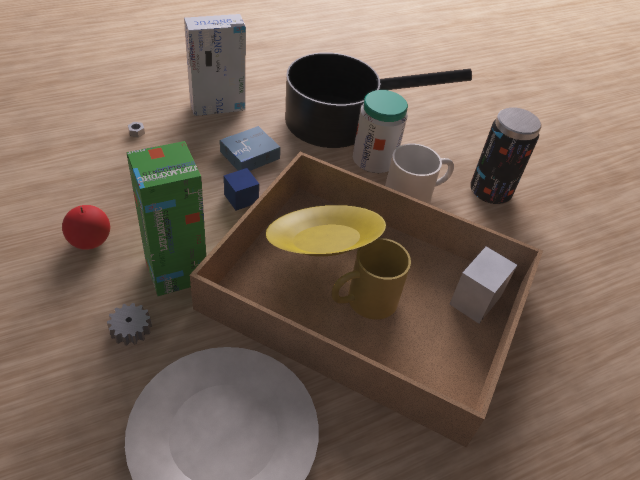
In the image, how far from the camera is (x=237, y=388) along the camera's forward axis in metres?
0.761

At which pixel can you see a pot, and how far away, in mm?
[341, 87], 1198 mm

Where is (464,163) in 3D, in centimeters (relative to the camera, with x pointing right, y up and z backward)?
(26.5, 14.0, -111.5)

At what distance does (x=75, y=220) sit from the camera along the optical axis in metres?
0.853

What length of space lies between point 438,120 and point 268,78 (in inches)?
13.95

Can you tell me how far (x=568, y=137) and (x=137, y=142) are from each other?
82.4 centimetres

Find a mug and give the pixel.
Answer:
(420, 165)

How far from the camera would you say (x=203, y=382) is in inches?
29.89

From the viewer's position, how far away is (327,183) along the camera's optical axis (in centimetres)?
98.4

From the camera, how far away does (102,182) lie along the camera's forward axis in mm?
992

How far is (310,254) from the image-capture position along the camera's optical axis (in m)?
0.811

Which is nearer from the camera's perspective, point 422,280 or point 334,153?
point 422,280

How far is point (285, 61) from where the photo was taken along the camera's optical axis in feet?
4.235

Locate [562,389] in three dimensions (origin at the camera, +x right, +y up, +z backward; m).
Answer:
(0.323, -0.199, -0.810)

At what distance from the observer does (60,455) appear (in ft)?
2.258

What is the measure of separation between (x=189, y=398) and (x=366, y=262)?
304mm

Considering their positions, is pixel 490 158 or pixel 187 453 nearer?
pixel 187 453

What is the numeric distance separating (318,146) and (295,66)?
158 mm

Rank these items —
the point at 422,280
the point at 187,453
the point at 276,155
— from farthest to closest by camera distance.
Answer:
the point at 276,155 > the point at 422,280 > the point at 187,453
